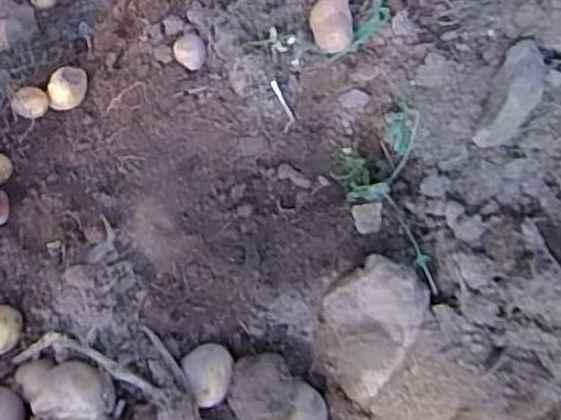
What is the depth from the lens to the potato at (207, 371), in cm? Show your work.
Edges: (208, 343), (208, 408)
True span across the view ≈ 3.5 cm
Apparent span = 408 - 343 = 65 px
Focal length ≈ 660 px
Distance from the camera = focal length × true span / apparent span = 660 × 3.5 / 65 = 35.5 cm
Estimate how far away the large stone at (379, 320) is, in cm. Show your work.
Edges: (418, 276), (326, 369)
True span across the view ≈ 6.8 cm
Apparent span = √((418 - 326)² + (369 - 276)²) = 131 px
Distance from the camera = focal length × true span / apparent span = 660 × 6.8 / 131 = 34.3 cm
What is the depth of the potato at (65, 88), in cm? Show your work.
Edges: (67, 65), (67, 110)
True span across the view ≈ 2.7 cm
Apparent span = 110 - 65 = 45 px
Distance from the camera = focal length × true span / apparent span = 660 × 2.7 / 45 = 39.6 cm
